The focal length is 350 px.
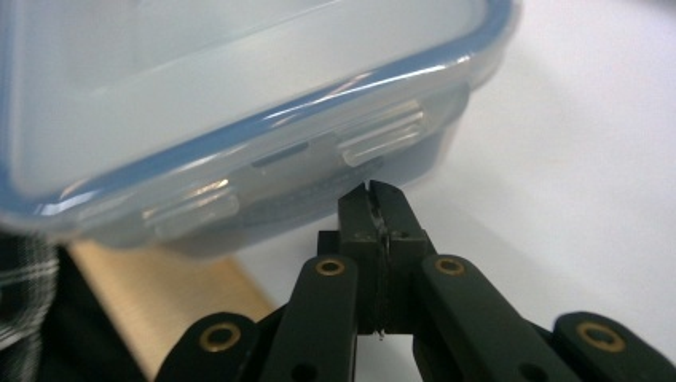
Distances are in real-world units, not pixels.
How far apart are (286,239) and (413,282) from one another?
2.64 inches

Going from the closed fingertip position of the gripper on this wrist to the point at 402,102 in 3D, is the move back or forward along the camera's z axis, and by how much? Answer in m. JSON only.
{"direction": "back", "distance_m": 0.031}

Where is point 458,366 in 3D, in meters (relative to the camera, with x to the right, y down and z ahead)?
(0.018, 0.027, 0.052)

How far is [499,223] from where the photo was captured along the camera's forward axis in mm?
129

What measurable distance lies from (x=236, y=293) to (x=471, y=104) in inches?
4.91

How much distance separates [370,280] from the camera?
7.6 cm

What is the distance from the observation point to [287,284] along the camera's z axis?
12.2cm

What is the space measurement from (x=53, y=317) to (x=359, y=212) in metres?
0.26

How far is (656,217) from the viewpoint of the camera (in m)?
0.12

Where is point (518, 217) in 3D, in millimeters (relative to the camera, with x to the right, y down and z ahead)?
(68, 10, 128)

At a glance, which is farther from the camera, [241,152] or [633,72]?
[633,72]

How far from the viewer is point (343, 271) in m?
0.07

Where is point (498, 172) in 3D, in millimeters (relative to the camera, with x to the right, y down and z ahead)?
(63, -7, 136)

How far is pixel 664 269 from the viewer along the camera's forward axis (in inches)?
4.53

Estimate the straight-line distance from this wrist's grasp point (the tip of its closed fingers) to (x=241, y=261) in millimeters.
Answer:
58

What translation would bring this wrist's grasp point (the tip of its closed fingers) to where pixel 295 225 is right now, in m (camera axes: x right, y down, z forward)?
(-0.024, 0.006, 0.012)

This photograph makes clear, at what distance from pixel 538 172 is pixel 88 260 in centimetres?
19.6

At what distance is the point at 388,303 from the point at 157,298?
111 millimetres

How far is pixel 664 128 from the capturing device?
132mm

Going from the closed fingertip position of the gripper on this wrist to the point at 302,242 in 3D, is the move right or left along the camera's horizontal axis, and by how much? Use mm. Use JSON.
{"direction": "left", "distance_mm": 21}

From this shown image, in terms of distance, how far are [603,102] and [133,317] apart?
0.21m

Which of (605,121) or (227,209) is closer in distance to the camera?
(227,209)

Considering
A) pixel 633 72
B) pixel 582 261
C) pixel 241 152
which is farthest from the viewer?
pixel 633 72

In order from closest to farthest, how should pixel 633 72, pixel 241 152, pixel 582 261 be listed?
pixel 241 152
pixel 582 261
pixel 633 72

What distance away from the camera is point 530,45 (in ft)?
0.51

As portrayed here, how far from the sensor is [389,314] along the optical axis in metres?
0.08

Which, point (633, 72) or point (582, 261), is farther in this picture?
point (633, 72)
